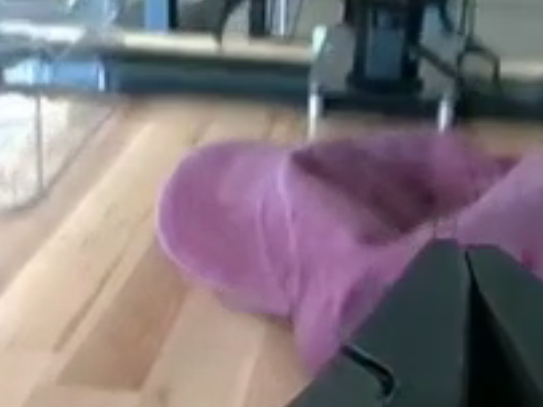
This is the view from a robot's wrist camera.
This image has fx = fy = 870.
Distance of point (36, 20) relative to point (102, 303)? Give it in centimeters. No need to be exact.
36 cm
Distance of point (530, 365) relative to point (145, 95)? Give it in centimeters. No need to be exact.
67 cm
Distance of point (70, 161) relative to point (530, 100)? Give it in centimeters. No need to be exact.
38 cm
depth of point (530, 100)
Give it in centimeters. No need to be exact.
71 cm
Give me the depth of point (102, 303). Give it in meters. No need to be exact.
0.44 m
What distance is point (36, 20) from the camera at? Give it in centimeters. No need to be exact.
72 cm
